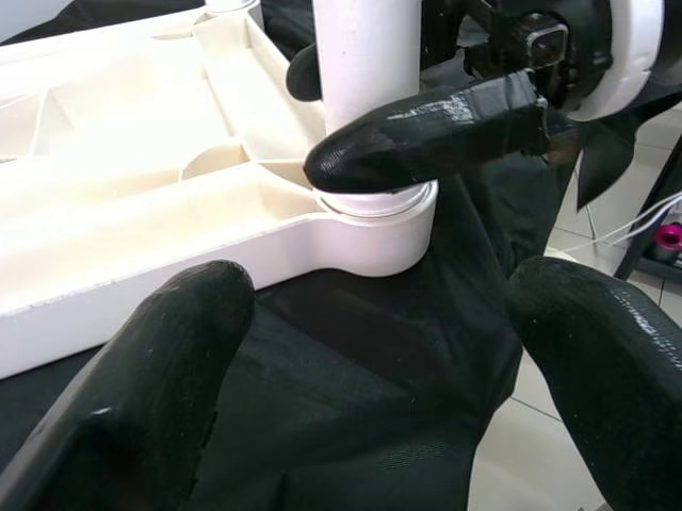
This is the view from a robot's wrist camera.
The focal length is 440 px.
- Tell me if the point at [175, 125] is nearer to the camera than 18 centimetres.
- no
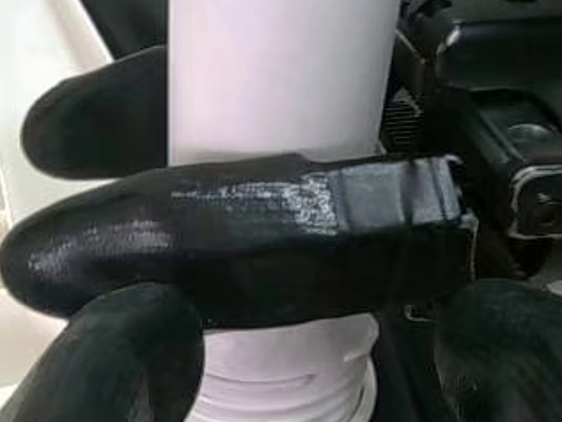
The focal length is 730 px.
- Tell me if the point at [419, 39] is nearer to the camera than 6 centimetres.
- no
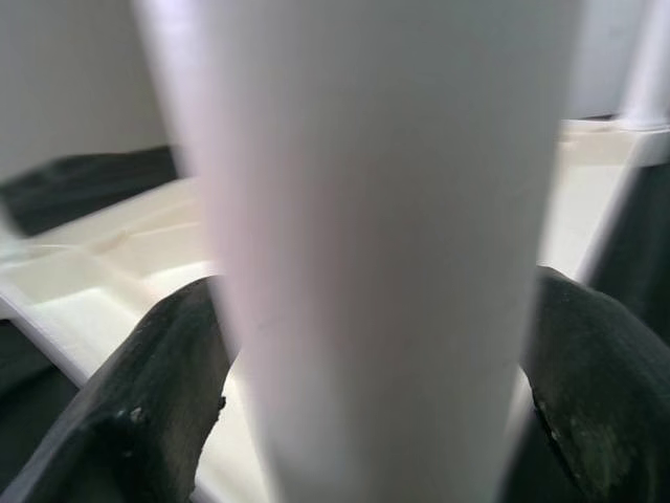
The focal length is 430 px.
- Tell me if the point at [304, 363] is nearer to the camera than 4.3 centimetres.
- no
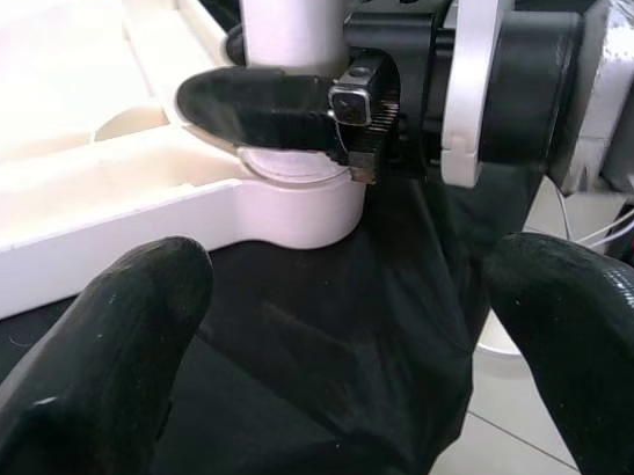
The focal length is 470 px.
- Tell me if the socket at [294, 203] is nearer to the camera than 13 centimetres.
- no
